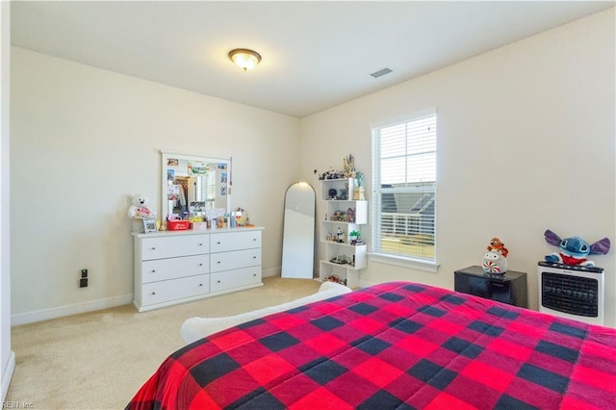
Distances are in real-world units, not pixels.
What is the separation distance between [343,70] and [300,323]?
9.57ft

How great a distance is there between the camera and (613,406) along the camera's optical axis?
86cm

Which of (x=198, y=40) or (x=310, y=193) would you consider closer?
(x=198, y=40)

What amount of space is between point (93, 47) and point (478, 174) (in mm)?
4074

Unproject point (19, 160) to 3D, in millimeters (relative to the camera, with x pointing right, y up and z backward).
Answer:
(-2890, 449, -2957)

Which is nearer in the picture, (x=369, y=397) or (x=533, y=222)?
(x=369, y=397)

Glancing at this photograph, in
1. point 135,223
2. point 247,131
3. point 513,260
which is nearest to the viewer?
point 513,260

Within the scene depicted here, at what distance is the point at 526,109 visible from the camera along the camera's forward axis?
107 inches

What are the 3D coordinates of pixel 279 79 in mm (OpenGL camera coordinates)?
(-350, 1547, -3633)

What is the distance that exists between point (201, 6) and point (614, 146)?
3.39m

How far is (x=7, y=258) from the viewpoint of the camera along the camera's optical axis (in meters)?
2.05

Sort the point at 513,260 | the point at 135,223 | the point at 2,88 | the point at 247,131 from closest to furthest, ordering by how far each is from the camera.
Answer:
the point at 2,88 → the point at 513,260 → the point at 135,223 → the point at 247,131

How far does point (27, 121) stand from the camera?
9.79 ft

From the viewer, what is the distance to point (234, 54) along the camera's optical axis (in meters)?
2.96

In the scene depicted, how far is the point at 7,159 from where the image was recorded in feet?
6.69

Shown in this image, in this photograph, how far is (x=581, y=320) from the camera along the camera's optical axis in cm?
224

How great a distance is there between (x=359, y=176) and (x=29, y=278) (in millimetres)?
3941

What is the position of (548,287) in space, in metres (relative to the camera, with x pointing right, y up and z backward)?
(1.95, -0.67, -2.39)

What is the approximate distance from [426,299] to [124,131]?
3705mm

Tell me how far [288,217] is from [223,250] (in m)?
1.36

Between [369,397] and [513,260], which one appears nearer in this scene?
[369,397]

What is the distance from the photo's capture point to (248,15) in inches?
94.5

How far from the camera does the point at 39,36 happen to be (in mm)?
2725
